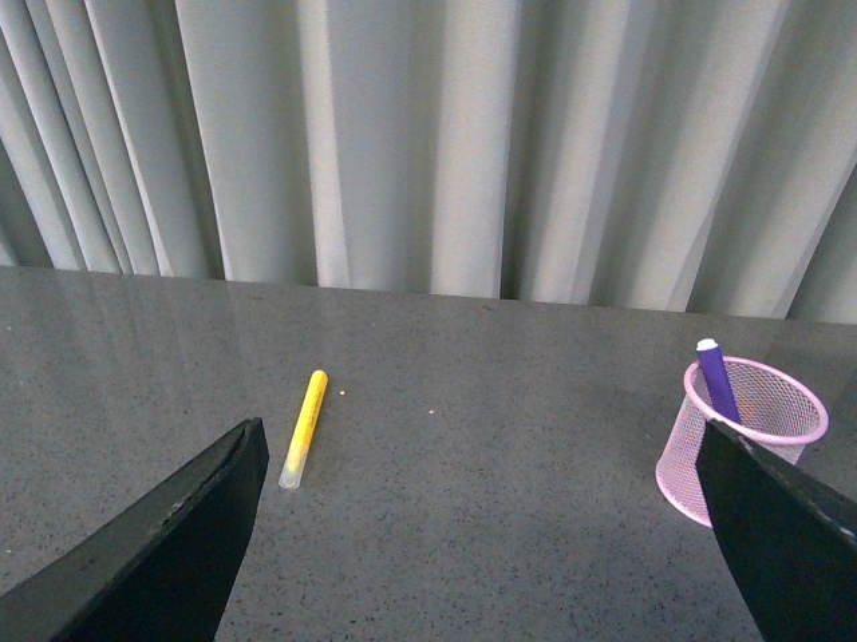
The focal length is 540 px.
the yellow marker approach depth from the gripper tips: 220 mm
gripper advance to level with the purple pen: 240 mm
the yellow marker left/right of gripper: left
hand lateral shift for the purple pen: right by 192 mm
